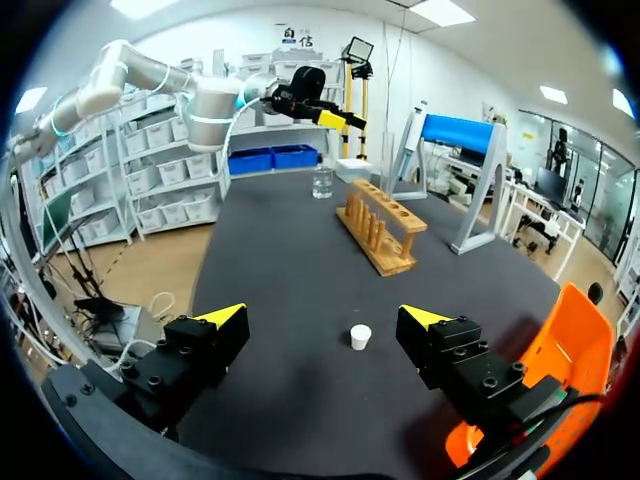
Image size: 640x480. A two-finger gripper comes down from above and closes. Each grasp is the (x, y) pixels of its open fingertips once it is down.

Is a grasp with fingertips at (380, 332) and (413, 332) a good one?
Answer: No

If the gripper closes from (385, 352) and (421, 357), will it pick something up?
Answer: No

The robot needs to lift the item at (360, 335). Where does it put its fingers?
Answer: [[340, 337], [377, 344]]

